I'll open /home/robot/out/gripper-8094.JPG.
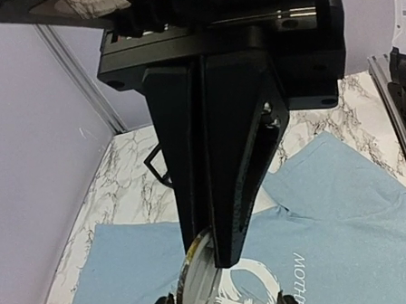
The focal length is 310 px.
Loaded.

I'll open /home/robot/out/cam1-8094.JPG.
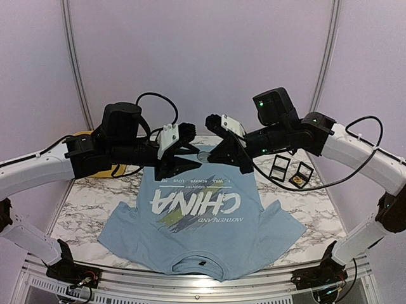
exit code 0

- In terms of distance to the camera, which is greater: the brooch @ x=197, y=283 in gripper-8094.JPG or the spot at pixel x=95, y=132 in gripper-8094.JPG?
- The spot at pixel x=95, y=132 in gripper-8094.JPG is further.
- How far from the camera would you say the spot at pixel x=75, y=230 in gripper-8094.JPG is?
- It's 66.2 cm away.
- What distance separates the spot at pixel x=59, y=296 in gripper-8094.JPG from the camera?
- About 54.2 cm.
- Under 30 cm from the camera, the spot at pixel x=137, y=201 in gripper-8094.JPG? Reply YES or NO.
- NO
